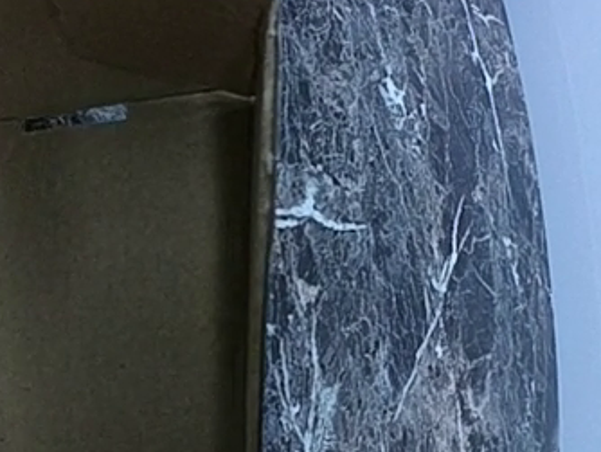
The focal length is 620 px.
> Tell me the distance from the viewpoint to point (x=358, y=386). [inches]
12.1 in
> dist point (x=206, y=337) to point (x=358, y=386)? [inches]
7.4 in
> Work out whether point (x=189, y=271) or point (x=591, y=98) is the more distant one.
Point (x=591, y=98)
> When you look at this picture and think about how far things are from the camera, which would you say is nearer, point (x=206, y=337) or point (x=299, y=85)?
Point (x=206, y=337)
> If you measured straight from point (x=591, y=98) to point (x=475, y=141) with a ruler, what would you get? [inches]
7.2 in
> Tell me the distance between point (x=299, y=85) and point (x=432, y=80). [inches]
5.8 in
